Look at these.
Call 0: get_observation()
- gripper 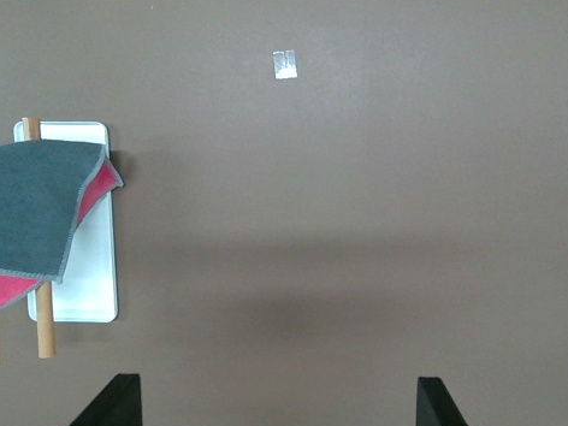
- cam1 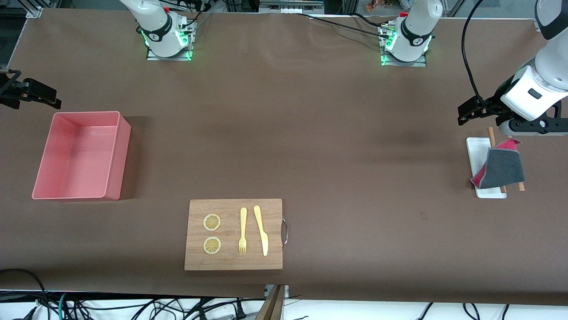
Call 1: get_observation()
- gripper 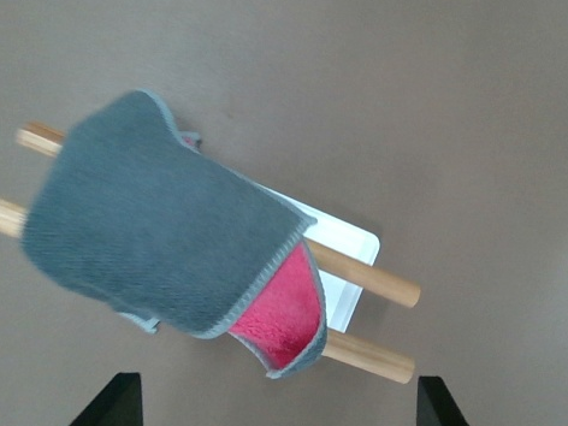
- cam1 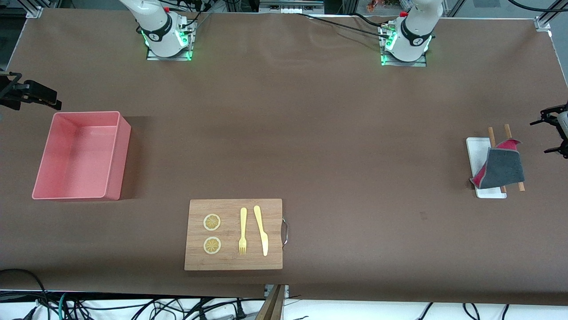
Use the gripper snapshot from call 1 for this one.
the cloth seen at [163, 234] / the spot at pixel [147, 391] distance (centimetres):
18
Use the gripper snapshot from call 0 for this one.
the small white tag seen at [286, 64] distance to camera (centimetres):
53
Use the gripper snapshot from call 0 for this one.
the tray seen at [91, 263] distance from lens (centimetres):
57
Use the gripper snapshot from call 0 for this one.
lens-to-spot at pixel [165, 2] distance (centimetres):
53
